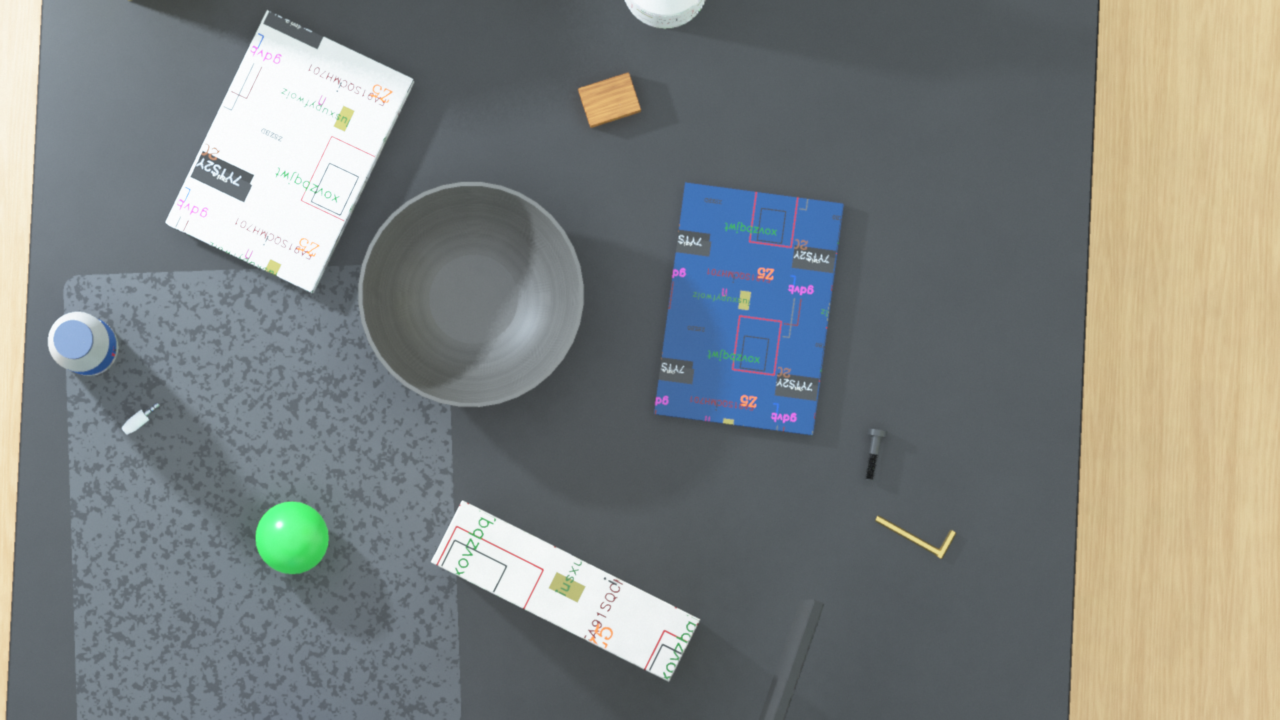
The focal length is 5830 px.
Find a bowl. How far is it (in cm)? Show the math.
Position in the image: (470, 294)
Edge pixels: (471, 182), (471, 406)
Apparent span = 406 − 182 = 224 px
Actual span ≈ 17.5 cm
Depth = focal length × actual span / apparent span = 5830 × 17.5 / 224 = 455.5 cm
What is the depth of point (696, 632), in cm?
459.4
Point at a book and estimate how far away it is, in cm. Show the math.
Position in the image: (290, 151)
Edge pixels: (239, 257), (340, 45)
Apparent span = √((340 − 239)² + (257 − 45)²) = 235 px
Actual span ≈ 18.5 cm
Depth = focal length × actual span / apparent span = 5830 × 18.5 / 235 = 459.0 cm
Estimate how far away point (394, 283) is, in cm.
458.5
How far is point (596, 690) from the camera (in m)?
4.593
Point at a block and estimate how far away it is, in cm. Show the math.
Position in the image: (609, 100)
Edge pixels: (584, 108), (634, 92)
Apparent span = √((634 − 584)² + (108 − 92)²) = 52 px
Actual span ≈ 4.2 cm
Depth = focal length × actual span / apparent span = 5830 × 4.2 / 52 = 470.9 cm
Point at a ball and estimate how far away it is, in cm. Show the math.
Position in the image: (292, 537)
Edge pixels: (267, 512), (317, 562)
Apparent span = √((317 − 267)² + (562 − 512)²) = 71 px
Actual span ≈ 5.5 cm
Depth = focal length × actual span / apparent span = 5830 × 5.5 / 71 = 451.6 cm
